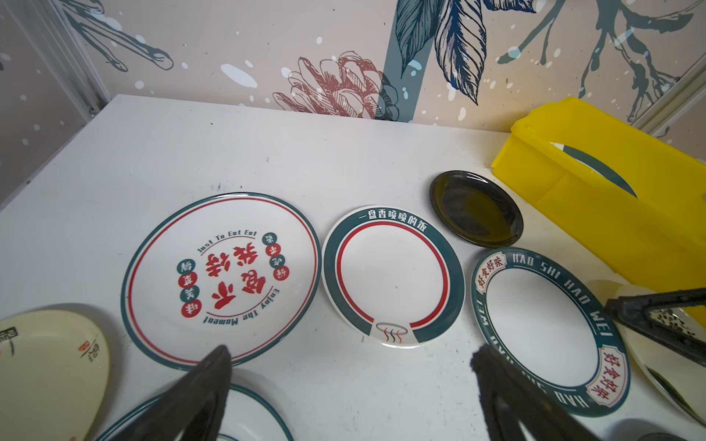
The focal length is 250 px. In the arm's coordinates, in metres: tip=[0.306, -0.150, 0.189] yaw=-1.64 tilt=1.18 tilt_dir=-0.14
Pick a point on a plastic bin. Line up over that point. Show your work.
Plastic bin: pixel (643, 233)
Spot straight below the gripper: (318, 409)
Gap right in the picture ≈ 0.406 m
Gap up in the picture ≈ 0.167 m
Picture right, in the arm's axes = (cos(yaw), sin(yaw)) = (cos(-1.64), sin(-1.64)) = (-0.069, -0.998)
Picture up, in the arm's axes = (-sin(yaw), cos(yaw)) = (0.998, -0.069)
Move = gap right * picture right + gap up * picture up = 0.406 * (-0.069, -0.998) + 0.167 * (0.998, -0.069) = (0.139, -0.417) m
Target = tip + move = (0.306, -0.150) + (0.139, -0.417) = (0.445, -0.567) m
Distance to move = sqrt(0.139^2 + (-0.417)^2) = 0.440 m
Lined up already (within 0.02 m)? 0.440 >= 0.02, so no
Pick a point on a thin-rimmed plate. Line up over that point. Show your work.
Thin-rimmed plate: pixel (224, 270)
Spot straight below the gripper: (318, 409)
Gap right in the picture ≈ -0.119 m
Gap up in the picture ≈ 0.122 m
Picture right, in the arm's axes = (cos(yaw), sin(yaw)) = (cos(-1.64), sin(-1.64)) = (-0.069, -0.998)
Picture up, in the arm's axes = (-sin(yaw), cos(yaw)) = (0.998, -0.069)
Move = gap right * picture right + gap up * picture up = -0.119 * (-0.069, -0.998) + 0.122 * (0.998, -0.069) = (0.130, 0.110) m
Target = tip + move = (0.306, -0.150) + (0.130, 0.110) = (0.436, -0.040) m
Distance to move = sqrt(0.130^2 + 0.110^2) = 0.170 m
Lined up already (within 0.02 m)? 0.170 >= 0.02, so no
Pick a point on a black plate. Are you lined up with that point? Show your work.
Black plate: pixel (471, 204)
Spot straight below the gripper: (318, 409)
Gap right in the picture ≈ 0.236 m
Gap up in the picture ≈ 0.258 m
Picture right, in the arm's axes = (cos(yaw), sin(yaw)) = (cos(-1.64), sin(-1.64)) = (-0.069, -0.998)
Picture up, in the arm's axes = (-sin(yaw), cos(yaw)) = (0.998, -0.069)
Move = gap right * picture right + gap up * picture up = 0.236 * (-0.069, -0.998) + 0.258 * (0.998, -0.069) = (0.241, -0.253) m
Target = tip + move = (0.306, -0.150) + (0.241, -0.253) = (0.547, -0.403) m
Distance to move = sqrt(0.241^2 + (-0.253)^2) = 0.349 m
Lined up (within 0.02 m)? 0.349 >= 0.02, so no
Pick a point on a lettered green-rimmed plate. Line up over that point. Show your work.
Lettered green-rimmed plate: pixel (542, 320)
Spot straight below the gripper: (318, 409)
Gap right in the picture ≈ 0.276 m
Gap up in the picture ≈ 0.084 m
Picture right, in the arm's axes = (cos(yaw), sin(yaw)) = (cos(-1.64), sin(-1.64)) = (-0.069, -0.998)
Picture up, in the arm's axes = (-sin(yaw), cos(yaw)) = (0.998, -0.069)
Move = gap right * picture right + gap up * picture up = 0.276 * (-0.069, -0.998) + 0.084 * (0.998, -0.069) = (0.065, -0.281) m
Target = tip + move = (0.306, -0.150) + (0.065, -0.281) = (0.371, -0.431) m
Distance to move = sqrt(0.065^2 + (-0.281)^2) = 0.288 m
Lined up already (within 0.02 m)? 0.288 >= 0.02, so no
